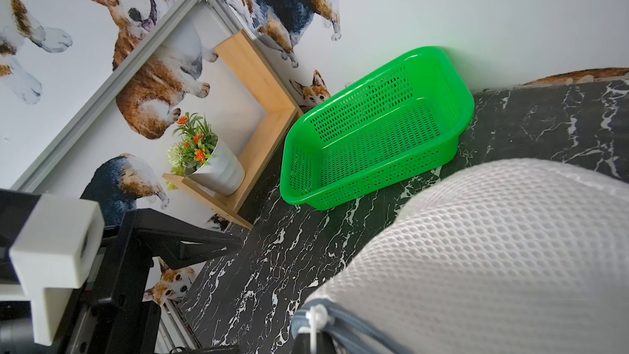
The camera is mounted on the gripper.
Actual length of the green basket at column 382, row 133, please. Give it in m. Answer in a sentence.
Judging from the image, the green basket at column 382, row 133 is about 0.380 m long.

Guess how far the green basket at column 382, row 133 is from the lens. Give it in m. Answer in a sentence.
From the viewpoint of this photo, the green basket at column 382, row 133 is 0.593 m away.

